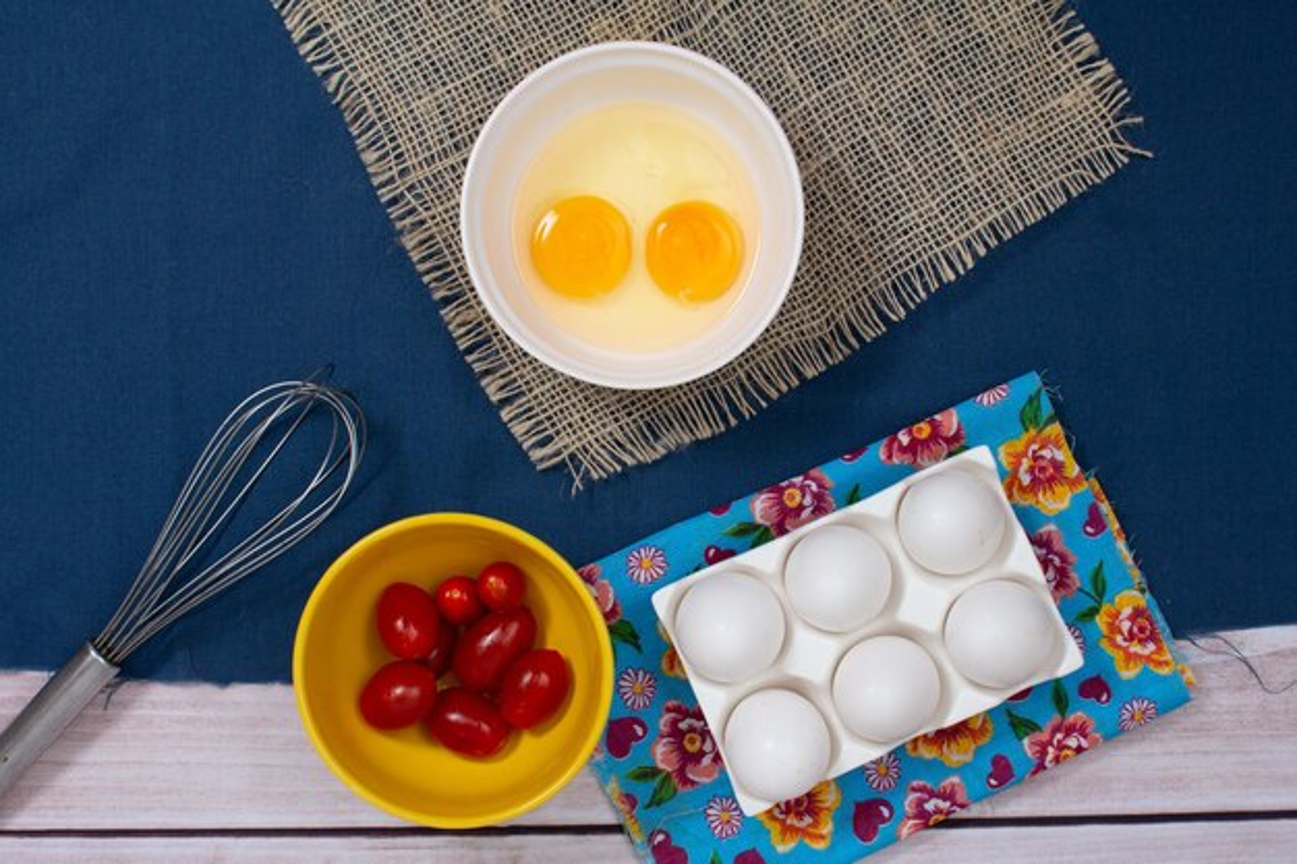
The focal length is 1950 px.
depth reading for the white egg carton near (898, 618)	79.5 cm.
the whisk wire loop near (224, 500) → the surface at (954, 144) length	34.9 cm.
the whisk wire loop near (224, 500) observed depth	83.6 cm.
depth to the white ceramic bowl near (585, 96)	80.1 cm.
